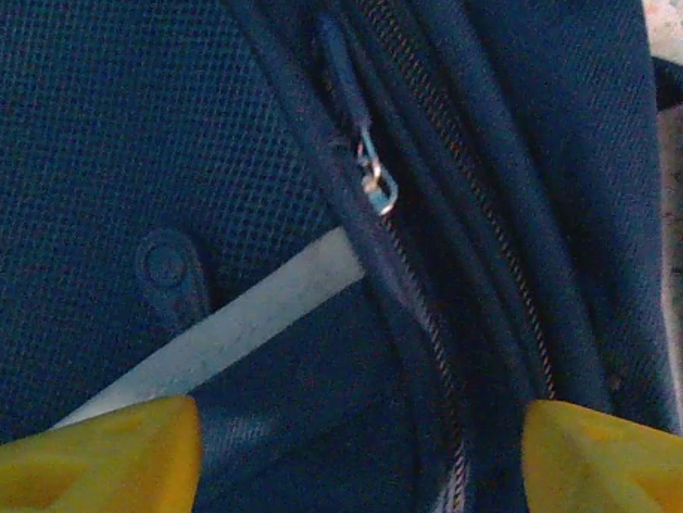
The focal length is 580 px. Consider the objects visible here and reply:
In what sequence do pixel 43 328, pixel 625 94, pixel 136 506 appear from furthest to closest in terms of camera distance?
pixel 43 328
pixel 625 94
pixel 136 506

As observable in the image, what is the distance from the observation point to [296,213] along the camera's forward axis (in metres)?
0.100

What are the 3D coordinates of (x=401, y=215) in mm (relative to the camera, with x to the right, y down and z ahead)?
(11, -7, 104)

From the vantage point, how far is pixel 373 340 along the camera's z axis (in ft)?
0.315

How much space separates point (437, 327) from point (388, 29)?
0.178ft

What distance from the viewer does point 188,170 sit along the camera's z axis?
0.106m

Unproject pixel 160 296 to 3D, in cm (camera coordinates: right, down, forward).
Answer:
(-3.3, 0.7, 10.7)

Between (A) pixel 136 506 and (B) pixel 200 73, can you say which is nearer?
(A) pixel 136 506

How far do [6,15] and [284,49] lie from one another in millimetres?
60

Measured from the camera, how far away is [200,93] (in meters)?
0.104

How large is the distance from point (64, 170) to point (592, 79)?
0.100m

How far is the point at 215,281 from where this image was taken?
0.106 metres

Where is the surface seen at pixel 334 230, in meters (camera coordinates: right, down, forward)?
(-0.001, -0.004, 0.097)

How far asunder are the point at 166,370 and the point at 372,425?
0.125 feet

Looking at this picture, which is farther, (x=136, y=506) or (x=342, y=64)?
(x=342, y=64)

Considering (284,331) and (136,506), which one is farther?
(284,331)

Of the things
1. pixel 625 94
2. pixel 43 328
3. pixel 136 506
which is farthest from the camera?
pixel 43 328

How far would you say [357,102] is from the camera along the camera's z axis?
0.103 metres

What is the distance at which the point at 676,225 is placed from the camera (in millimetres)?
137

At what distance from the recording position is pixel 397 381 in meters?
0.096

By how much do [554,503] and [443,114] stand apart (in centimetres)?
6.5

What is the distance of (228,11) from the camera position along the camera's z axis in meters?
0.102

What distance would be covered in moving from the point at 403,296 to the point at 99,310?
0.060 metres
